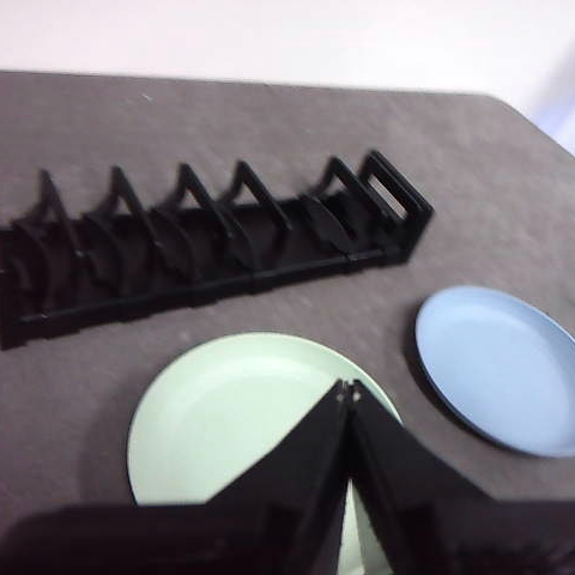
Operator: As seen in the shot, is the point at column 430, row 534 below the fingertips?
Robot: yes
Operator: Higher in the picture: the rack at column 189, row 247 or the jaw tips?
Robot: the rack at column 189, row 247
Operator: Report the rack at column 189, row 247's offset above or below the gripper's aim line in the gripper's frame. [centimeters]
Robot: down by 6.5 centimetres
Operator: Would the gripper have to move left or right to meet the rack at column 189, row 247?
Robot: left
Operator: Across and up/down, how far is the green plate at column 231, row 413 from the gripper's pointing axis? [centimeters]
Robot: left by 8.8 centimetres, then down by 16.1 centimetres
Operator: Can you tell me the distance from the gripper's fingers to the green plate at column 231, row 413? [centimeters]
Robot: 30.0 centimetres
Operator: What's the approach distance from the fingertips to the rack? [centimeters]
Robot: 35.5 centimetres
